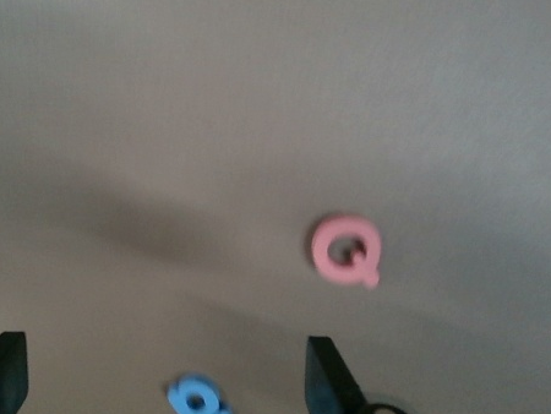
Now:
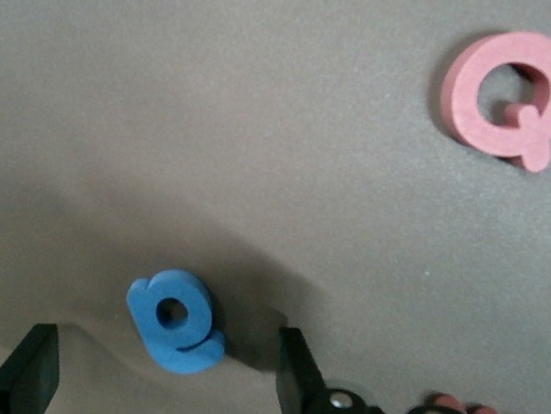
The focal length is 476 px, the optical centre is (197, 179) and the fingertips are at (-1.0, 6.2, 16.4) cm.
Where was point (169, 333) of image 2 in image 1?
[196, 413]
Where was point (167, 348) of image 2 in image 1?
out of view
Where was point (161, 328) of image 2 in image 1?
[191, 412]
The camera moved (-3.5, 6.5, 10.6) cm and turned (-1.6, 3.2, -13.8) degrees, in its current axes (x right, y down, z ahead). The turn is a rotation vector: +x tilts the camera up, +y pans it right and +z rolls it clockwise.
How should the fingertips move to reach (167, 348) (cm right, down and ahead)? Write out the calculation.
In image 1: out of view, so can't triangulate
Estimated depth: about 14.8 cm
Right of the camera = (x - centre x) * depth / focal length = (167 - 197) * 14.8 / 476 = -0.9 cm
Down from the camera = (y - centre y) * depth / focal length = (348 - 179) * 14.8 / 476 = 5.3 cm
From the fingertips = (right, down, depth) - fingertips = (-0.9, 5.3, 14.8) - (-1.0, 6.2, 16.4) = (0.1, -0.9, -1.6) cm
Between the fingers? maybe
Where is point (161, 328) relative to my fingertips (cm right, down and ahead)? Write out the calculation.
In image 1: (191, 412)
Lens distortion: small
Without the rotation = (191, 412) rotated by (1.6, -3.2, 13.8) degrees = (111, 386)
Disparity in y = 386 - 328 = 58 px
Pixels from centre = 386 - 179 = 207 px
Depth = (focal length * move down - pixels from centre * move ahead) / disparity = (476 * 6.5 - 207 * 10.6) / 58 = (3094 - 2194.2) / 58 = 899.8 / 58 = 15.5 cm
Right of the camera = (x - centre x) * depth / focal length = (161 - 197) * 15.5 / 476 = -1.2 cm
Down from the camera = (y - centre y) * depth / focal length = (328 - 179) * 15.5 / 476 = 4.9 cm
From the fingertips = (right, down, depth) - fingertips = (-1.2, 4.9, 15.5) - (-1.0, 6.2, 16.4) = (-0.2, -1.3, -0.9) cm
Between the fingers? maybe
